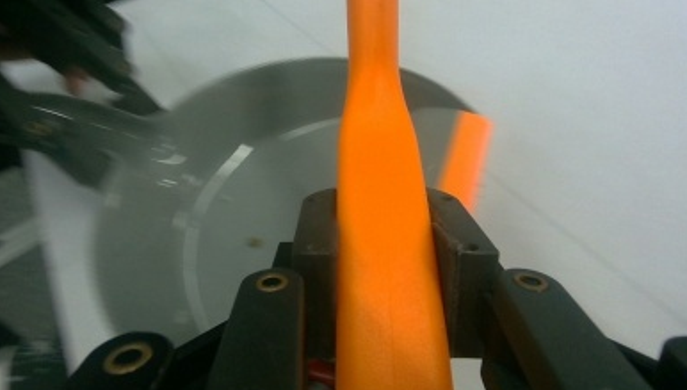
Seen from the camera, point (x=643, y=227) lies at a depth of 163 millimeters.
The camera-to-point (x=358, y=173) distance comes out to 97 millimeters.
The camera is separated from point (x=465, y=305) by 76 millimeters.
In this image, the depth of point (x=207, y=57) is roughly 276 millimeters.
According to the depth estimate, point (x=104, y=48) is 190 millimeters from the camera.
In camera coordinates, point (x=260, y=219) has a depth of 189 millimeters.
